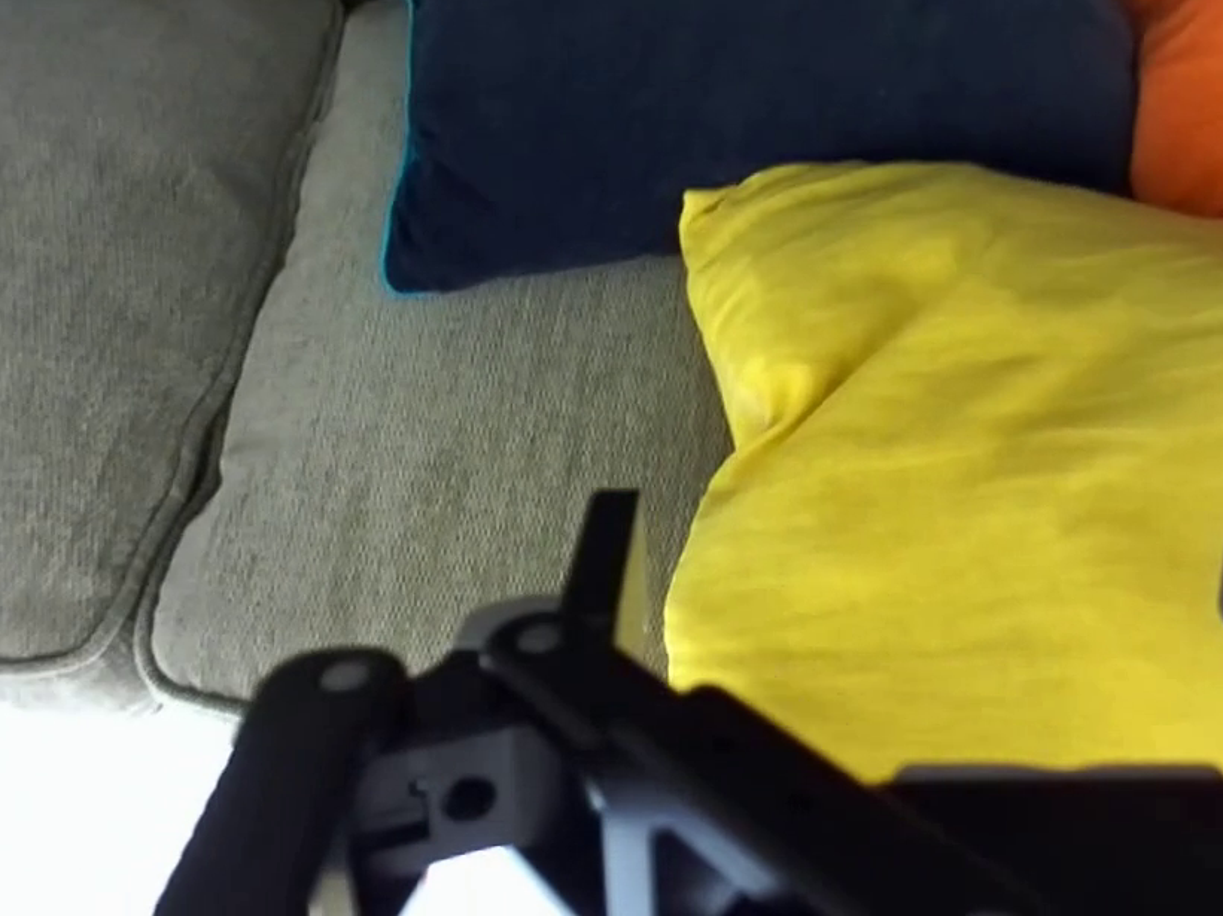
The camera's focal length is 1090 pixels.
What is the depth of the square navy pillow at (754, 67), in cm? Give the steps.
Physical size ≈ 37.3 cm
Endpoints: (410, 67), (1132, 67)
Apparent size = 1132 - 410 = 722 px
Distance from the camera = focal length * physical size / apparent size = 1090 * 37.3 / 722 = 56.3 cm
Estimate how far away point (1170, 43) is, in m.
0.57
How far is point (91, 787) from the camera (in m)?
0.61
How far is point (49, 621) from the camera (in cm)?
53.5
